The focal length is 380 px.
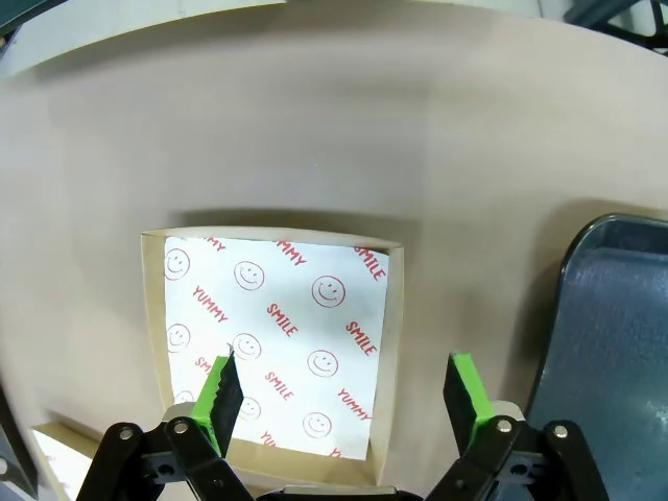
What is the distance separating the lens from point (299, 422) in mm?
223

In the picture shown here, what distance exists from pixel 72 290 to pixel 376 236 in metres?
0.225

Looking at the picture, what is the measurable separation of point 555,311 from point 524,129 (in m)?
0.091

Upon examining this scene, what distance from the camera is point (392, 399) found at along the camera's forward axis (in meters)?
0.197

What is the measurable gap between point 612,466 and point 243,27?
0.377 metres

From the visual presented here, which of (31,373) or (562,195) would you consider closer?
(562,195)

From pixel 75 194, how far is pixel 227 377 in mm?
192

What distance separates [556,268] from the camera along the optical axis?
179 mm

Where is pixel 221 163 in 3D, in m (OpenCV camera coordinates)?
(-0.062, -0.052, 0.196)

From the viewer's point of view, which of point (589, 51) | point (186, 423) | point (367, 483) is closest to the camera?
point (186, 423)

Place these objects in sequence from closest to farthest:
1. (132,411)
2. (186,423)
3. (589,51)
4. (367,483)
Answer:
(186,423)
(589,51)
(367,483)
(132,411)

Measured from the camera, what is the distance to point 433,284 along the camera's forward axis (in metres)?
0.192

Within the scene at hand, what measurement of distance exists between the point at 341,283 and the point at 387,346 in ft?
0.135

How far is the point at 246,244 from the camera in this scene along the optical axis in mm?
197

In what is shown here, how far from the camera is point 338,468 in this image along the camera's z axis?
0.690ft

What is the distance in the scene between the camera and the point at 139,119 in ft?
0.650

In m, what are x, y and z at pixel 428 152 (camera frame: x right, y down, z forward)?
(0.046, -0.052, 0.178)

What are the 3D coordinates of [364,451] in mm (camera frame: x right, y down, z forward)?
(19, 121, 215)

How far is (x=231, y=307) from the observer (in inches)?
8.32

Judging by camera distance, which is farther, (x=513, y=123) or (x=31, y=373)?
(x=31, y=373)

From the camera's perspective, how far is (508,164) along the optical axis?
173 mm

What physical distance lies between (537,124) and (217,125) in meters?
0.169

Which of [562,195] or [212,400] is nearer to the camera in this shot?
[212,400]
